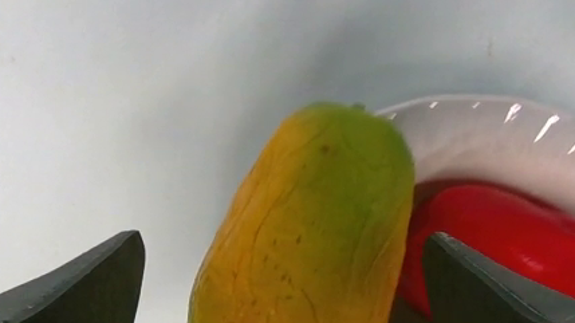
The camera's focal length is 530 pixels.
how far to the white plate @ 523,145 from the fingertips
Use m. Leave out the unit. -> 0.108
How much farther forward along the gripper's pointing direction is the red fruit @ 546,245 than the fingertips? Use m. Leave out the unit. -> 0.011
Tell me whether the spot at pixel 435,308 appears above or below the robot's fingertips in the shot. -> below
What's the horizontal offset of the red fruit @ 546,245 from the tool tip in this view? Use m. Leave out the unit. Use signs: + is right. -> 0.087
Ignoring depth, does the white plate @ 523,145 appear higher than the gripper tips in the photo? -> yes
